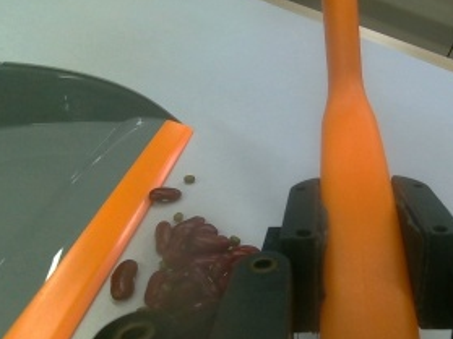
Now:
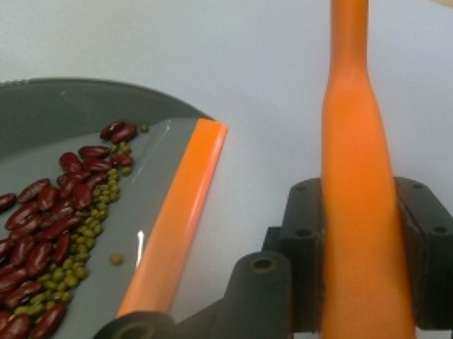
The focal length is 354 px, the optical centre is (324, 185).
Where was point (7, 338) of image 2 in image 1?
out of view
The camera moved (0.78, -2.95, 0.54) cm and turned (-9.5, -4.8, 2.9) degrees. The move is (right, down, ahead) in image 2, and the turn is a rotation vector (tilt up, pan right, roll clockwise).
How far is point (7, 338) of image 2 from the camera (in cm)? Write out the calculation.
Match in image 1: out of view, so can't triangulate
Depth ≈ 13.2 cm
